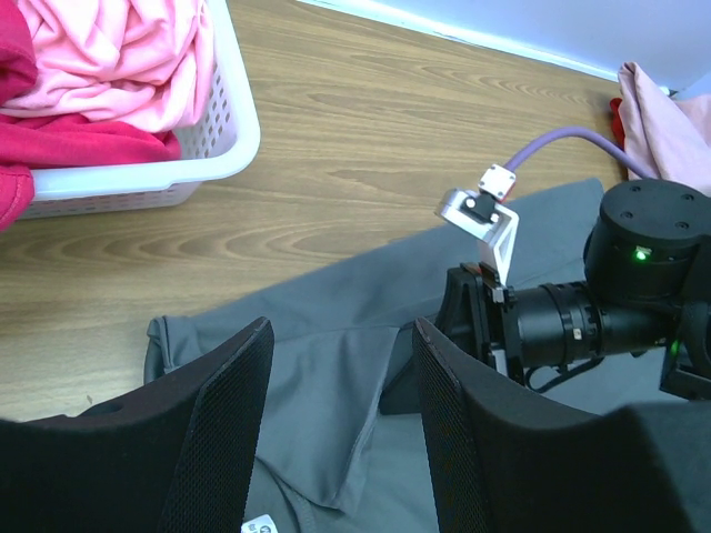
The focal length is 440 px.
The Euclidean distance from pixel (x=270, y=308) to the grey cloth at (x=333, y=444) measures 11.4 centimeters.
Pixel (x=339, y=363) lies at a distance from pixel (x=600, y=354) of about 18.9 centimeters.
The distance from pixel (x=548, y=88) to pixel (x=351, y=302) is 49.8 centimeters.
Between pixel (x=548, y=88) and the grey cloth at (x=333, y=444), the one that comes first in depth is the grey cloth at (x=333, y=444).
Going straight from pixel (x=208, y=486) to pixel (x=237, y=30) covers 47.4 centimeters.
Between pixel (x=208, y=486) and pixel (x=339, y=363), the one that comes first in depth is pixel (x=208, y=486).
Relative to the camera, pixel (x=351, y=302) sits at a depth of 37.4 centimeters.
